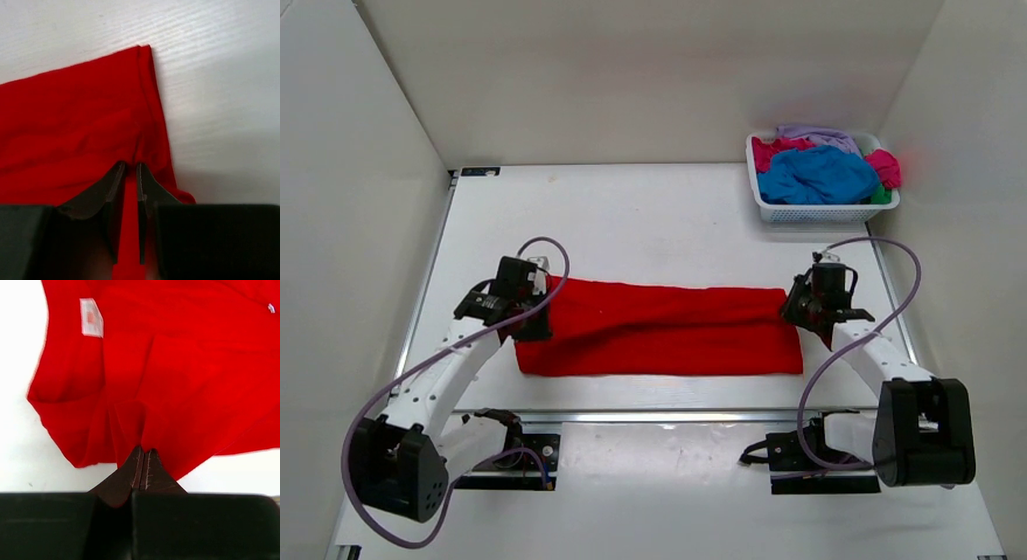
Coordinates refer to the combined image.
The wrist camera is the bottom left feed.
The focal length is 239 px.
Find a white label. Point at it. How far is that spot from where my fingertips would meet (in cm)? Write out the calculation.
Where the fingertips would meet: pixel (145, 453), depth ≈ 14.9 cm
White label: pixel (91, 317), depth ≈ 19.1 cm
Forward = object depth − fingertip depth = 19.1 − 14.9 = 4.2 cm
Right of the fingertips ≈ -4.5 cm
Down from the fingertips ≈ -10.4 cm
Distance = √(forward² + right² + down²) = √(4.2² + (-4.5)² + (-10.4)²) = 12.1 cm
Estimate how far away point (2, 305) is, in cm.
17.7
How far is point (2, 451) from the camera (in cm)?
22.5
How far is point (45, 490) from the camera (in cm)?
24.9
